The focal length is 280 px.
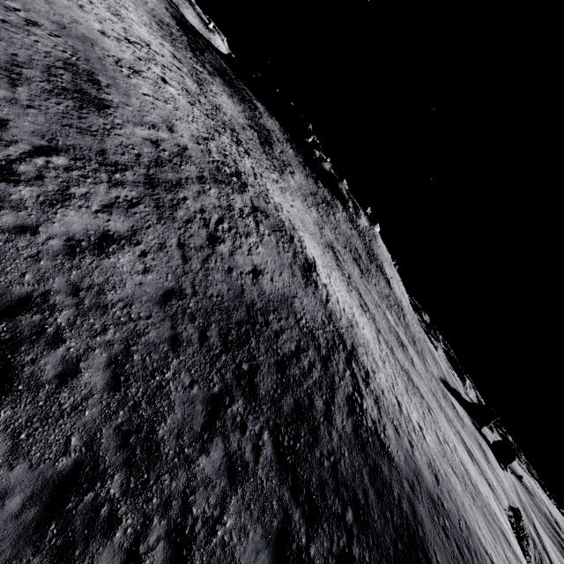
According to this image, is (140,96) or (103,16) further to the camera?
(103,16)

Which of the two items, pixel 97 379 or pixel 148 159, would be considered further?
pixel 148 159

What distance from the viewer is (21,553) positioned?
4660 millimetres

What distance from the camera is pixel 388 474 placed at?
13.6 m

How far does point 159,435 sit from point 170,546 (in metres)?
2.23

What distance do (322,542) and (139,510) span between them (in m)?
6.00

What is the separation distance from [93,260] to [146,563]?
7.61m

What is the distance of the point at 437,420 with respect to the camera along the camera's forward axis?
3180 centimetres

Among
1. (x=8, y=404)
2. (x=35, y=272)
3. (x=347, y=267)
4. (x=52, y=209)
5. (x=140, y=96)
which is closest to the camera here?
(x=8, y=404)

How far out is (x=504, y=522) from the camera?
93.4ft

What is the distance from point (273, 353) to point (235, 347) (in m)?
2.20

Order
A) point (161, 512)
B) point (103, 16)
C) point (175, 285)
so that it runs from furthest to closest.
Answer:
point (103, 16)
point (175, 285)
point (161, 512)

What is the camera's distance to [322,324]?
1870 cm

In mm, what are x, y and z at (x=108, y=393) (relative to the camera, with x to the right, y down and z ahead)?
(-4253, 2738, 6926)

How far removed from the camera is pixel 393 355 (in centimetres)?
3438

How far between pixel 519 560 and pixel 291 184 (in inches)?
2077

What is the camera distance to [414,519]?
42.2ft

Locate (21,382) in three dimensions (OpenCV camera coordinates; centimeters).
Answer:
(-542, 208, 587)

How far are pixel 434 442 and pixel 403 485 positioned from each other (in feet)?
36.8

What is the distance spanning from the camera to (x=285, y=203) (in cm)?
3653

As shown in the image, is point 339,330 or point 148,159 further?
point 339,330

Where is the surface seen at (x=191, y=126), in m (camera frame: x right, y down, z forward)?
(-6.76, -11.64, 21.11)

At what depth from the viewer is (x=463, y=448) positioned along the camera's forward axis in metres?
36.5
